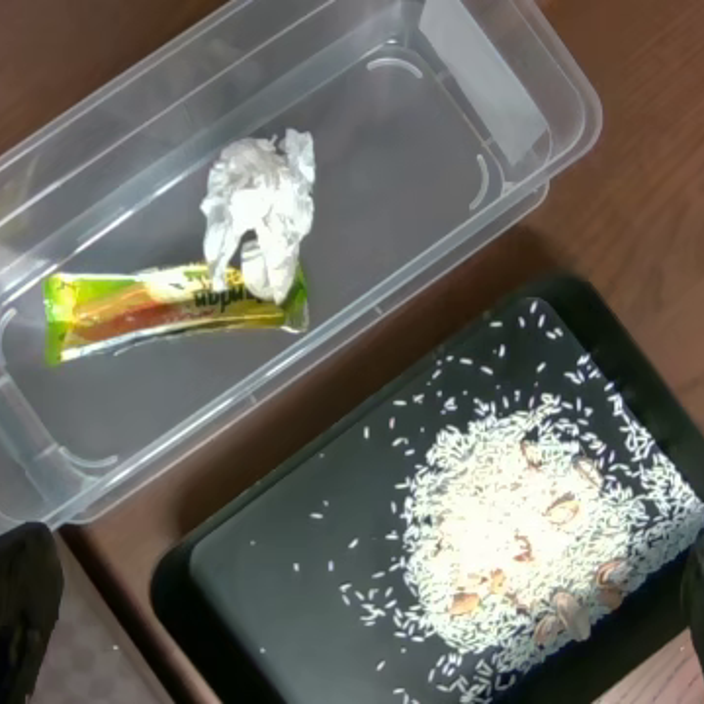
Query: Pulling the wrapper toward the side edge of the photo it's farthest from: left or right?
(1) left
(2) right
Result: 2
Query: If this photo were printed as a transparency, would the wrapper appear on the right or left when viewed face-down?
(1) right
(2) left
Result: 1
